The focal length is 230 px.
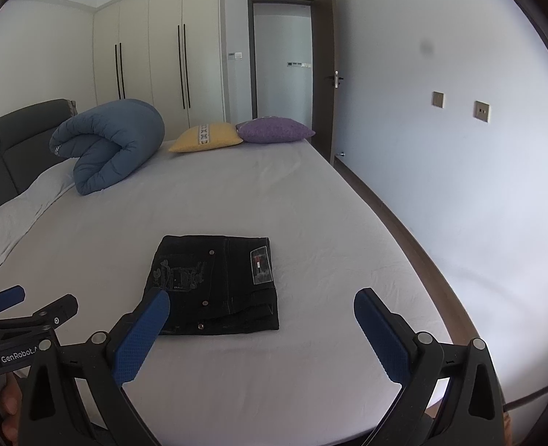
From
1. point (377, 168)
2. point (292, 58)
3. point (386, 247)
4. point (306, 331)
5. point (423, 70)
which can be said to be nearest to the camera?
point (306, 331)

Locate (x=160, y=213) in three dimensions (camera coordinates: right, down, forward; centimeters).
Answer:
(-33.7, -3.1, 61.6)

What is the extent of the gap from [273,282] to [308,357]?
0.152 meters

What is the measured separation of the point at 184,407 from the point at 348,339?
26.0 centimetres

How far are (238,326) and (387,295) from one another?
0.272m

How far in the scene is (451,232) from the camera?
3.476 feet

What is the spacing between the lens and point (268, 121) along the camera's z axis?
1137 millimetres

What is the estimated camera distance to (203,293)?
0.370m

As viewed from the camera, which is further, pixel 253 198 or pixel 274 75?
pixel 274 75

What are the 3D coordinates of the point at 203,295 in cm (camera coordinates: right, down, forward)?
(-12.3, 12.6, 36.5)

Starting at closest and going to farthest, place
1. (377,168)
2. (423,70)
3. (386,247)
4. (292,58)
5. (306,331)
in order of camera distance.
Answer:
(306,331), (386,247), (423,70), (377,168), (292,58)

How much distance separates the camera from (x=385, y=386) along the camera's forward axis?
230 millimetres

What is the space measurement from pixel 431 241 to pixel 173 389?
1.558m

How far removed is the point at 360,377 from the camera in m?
0.249

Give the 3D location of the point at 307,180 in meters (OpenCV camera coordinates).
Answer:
(0.119, -0.151, 0.782)

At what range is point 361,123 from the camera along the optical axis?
181.9 centimetres

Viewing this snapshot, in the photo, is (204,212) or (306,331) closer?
(306,331)

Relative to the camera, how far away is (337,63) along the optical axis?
1.820 meters

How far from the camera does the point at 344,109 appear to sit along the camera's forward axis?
204.4 centimetres

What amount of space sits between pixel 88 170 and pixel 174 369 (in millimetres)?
944

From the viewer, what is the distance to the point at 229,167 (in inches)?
35.77

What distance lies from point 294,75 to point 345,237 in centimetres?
327.6

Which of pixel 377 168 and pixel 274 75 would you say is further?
pixel 274 75
